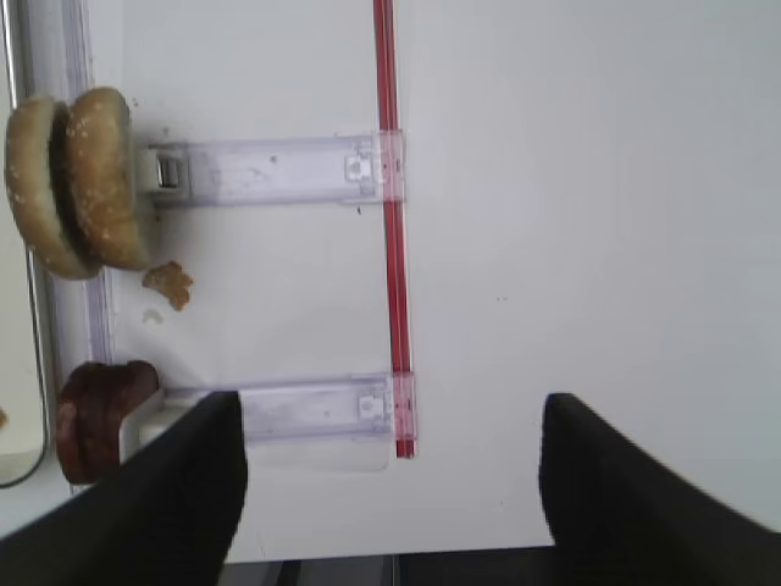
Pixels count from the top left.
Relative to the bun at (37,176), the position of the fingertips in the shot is lower.
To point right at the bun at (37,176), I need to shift 14 cm left and 2 cm up.
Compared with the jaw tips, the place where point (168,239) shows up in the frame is higher.
